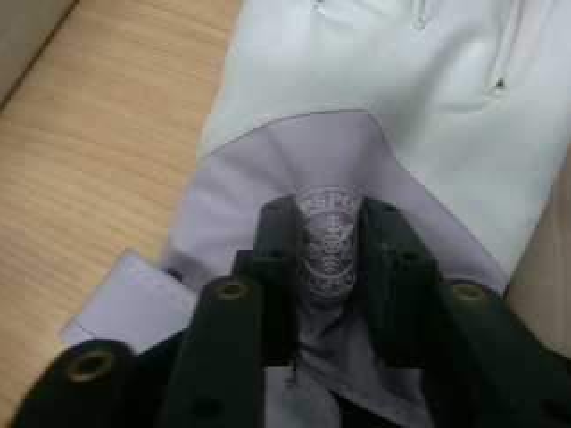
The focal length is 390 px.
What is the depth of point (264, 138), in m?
0.09
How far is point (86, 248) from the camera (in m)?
0.18
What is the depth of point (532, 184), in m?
0.09
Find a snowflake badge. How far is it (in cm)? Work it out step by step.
Position in the image: (329, 204)
Opposite edges: (329, 188), (329, 298)
Size in the image = 298 - 188 = 110 px
Actual size ≈ 2.6 cm
Depth = focal length × actual size / size in the image = 390 × 2.6 / 110 = 9.2 cm
